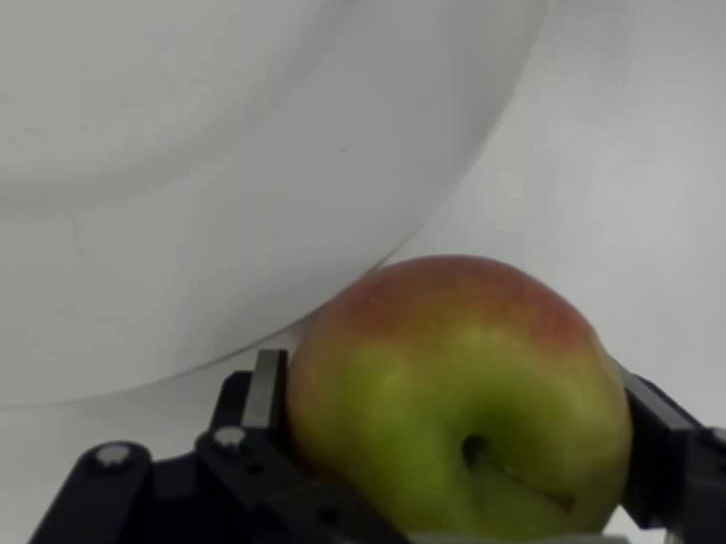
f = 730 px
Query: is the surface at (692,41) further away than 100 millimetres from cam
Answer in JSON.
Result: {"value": true}
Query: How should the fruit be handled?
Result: Grip it gently to avoid bruising.
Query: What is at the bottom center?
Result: A red and green apple.
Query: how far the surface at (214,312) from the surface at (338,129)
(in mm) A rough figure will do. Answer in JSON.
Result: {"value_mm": 56}
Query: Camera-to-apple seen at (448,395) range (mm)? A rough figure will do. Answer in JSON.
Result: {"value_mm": 129}
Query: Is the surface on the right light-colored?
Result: Yes, the surface is light-colored.
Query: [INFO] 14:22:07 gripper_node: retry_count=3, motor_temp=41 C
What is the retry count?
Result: The retry count is 3.
